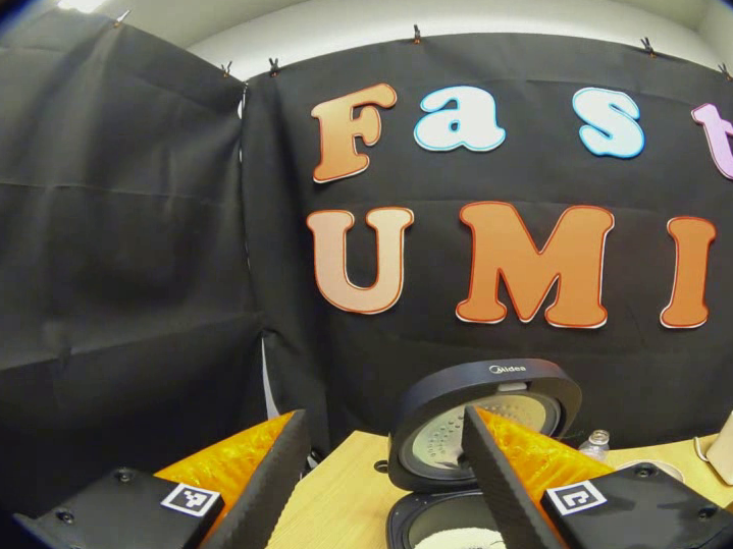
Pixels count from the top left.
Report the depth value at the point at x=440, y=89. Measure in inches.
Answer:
29.9 inches
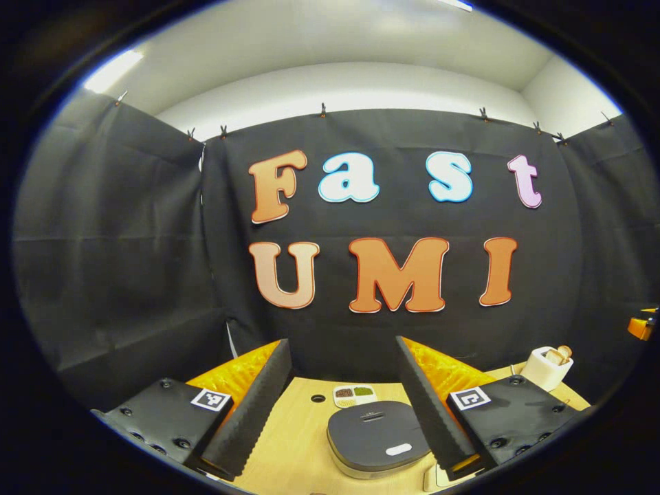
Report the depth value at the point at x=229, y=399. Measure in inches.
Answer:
2.5 inches
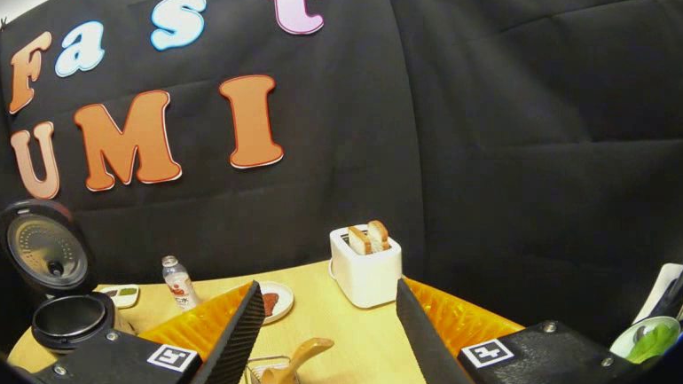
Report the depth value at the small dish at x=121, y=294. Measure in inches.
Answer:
26.4 inches
